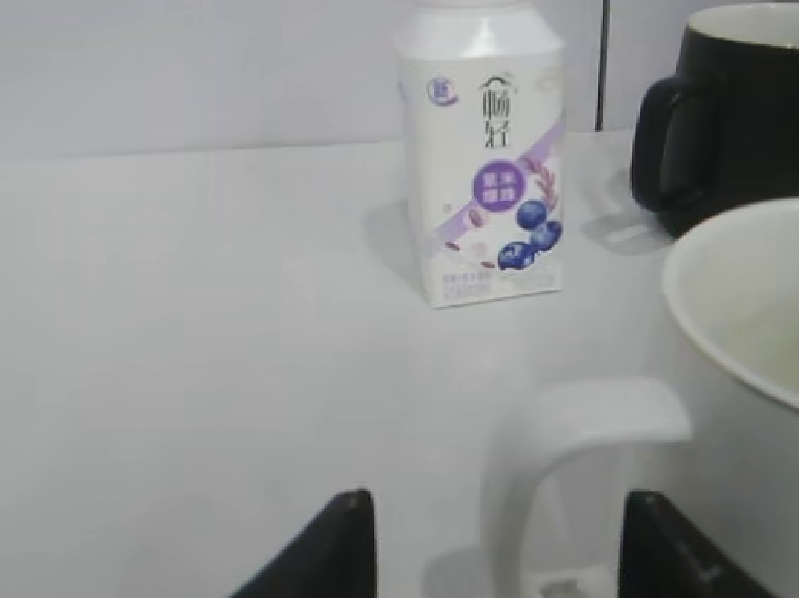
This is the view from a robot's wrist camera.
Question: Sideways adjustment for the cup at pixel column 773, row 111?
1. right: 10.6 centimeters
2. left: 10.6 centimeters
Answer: 1

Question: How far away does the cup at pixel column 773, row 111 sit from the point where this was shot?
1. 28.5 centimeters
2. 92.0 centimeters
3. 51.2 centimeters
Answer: 1

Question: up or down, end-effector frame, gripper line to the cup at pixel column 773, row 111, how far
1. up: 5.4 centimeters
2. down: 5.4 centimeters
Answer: 1

